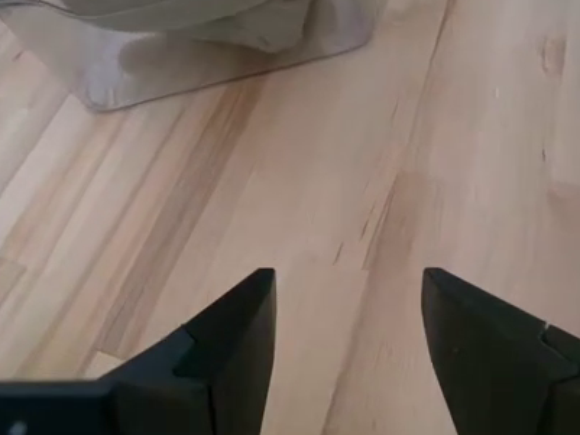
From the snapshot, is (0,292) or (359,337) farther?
(0,292)

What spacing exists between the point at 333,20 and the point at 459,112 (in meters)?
0.128

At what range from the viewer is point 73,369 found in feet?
0.876

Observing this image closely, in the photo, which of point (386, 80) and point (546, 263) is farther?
point (386, 80)

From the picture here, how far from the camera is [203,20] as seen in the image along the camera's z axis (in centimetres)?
29.8

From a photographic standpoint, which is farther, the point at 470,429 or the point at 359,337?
the point at 359,337

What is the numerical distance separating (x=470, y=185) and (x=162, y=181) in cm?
20.2

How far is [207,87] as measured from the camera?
0.352 metres

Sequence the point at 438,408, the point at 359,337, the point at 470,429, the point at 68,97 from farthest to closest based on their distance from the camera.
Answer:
1. the point at 68,97
2. the point at 359,337
3. the point at 438,408
4. the point at 470,429

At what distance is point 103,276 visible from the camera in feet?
0.955

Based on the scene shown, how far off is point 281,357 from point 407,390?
0.069 metres

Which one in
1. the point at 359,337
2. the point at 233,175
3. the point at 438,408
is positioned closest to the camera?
the point at 438,408

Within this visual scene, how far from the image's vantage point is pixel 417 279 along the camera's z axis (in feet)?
0.880

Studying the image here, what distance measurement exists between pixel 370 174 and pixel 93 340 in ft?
0.640

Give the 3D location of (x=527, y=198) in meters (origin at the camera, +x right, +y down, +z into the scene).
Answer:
(0.147, -0.012, 0.283)

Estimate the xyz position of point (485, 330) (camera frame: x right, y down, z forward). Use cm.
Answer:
(3.2, 1.8, 7.4)

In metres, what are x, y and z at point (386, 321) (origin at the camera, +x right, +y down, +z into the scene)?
(0.054, 0.058, 0.259)

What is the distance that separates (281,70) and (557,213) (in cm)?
21.5

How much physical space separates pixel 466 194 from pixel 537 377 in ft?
0.800

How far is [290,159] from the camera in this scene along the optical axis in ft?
1.032

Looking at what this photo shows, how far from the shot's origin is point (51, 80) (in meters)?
0.372

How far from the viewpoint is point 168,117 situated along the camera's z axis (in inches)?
13.48

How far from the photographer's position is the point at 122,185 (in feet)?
1.049
